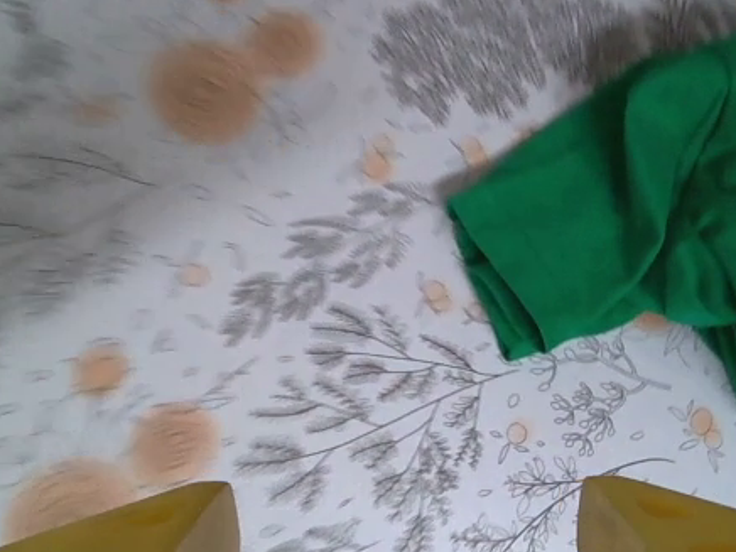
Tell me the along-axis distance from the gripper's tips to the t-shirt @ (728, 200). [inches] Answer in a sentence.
The t-shirt @ (728, 200) lies ahead of the gripper tips, along the gripper axis, by 7.9in.
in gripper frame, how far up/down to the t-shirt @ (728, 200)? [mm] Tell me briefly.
It's 26mm down.
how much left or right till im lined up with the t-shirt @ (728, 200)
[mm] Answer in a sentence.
The side-to-side move that centers the gripper on the t-shirt @ (728, 200) is 143mm to the right.
